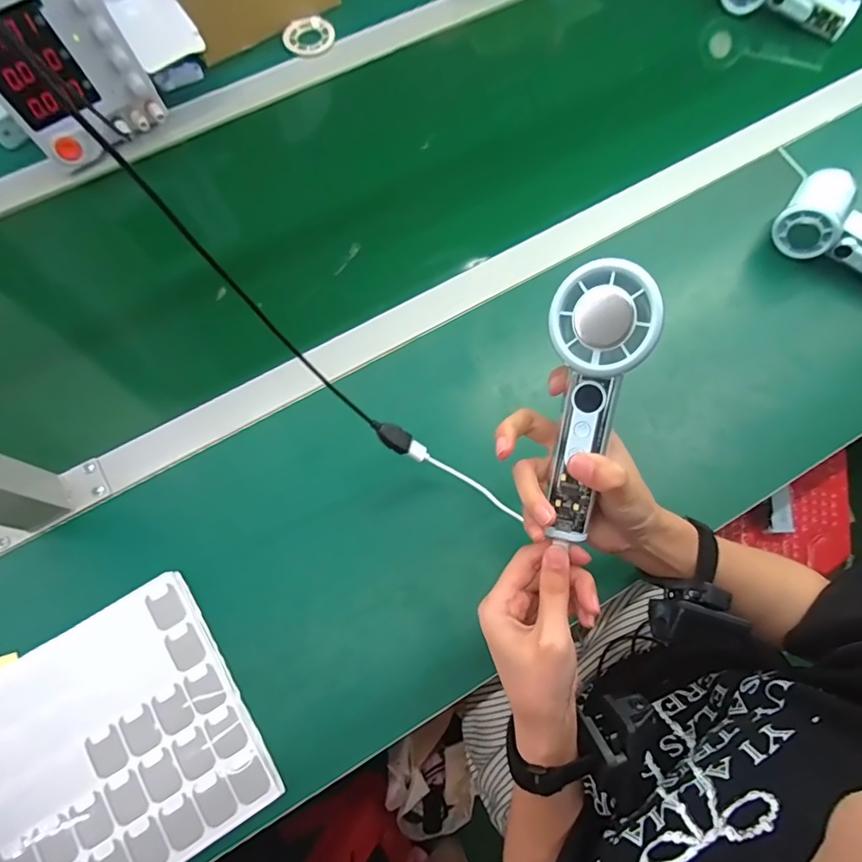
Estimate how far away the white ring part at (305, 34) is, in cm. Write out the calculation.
Edges: (281, 36), (336, 36)
Actual span ≈ 6.3 cm
Apparent span = 336 - 281 = 55 px
Focal length ≈ 500 px
Depth = focal length · actual span / apparent span = 500 · 6.3 / 55 = 57.3 cm
